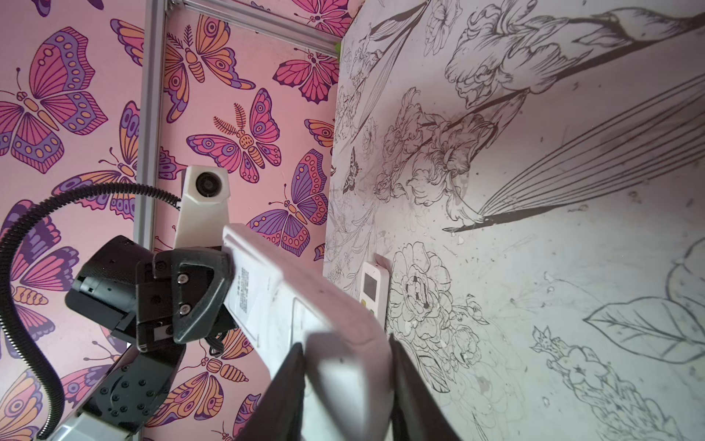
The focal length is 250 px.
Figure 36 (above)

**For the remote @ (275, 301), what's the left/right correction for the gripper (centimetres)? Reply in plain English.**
Roughly 3.1 cm to the left for the remote @ (275, 301).

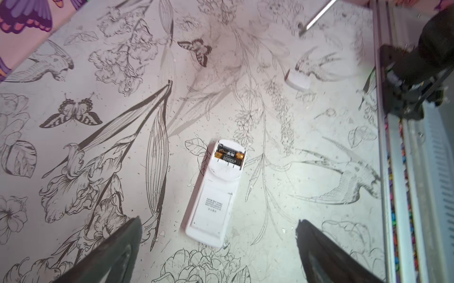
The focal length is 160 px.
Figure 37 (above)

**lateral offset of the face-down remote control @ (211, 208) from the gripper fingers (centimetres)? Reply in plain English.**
0.8 cm to the left, approximately.

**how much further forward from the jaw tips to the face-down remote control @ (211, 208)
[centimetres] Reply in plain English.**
10.2 cm in the pointing direction.

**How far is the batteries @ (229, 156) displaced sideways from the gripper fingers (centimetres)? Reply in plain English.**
About 2.2 cm to the right.

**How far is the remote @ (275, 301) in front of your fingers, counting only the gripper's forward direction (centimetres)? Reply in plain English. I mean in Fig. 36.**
Roughly 2.4 cm.

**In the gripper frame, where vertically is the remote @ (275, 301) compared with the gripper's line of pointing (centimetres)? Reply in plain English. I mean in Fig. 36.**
That's 0.3 cm up, gripper frame.

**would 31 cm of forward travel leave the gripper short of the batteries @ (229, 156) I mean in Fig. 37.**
Nope.

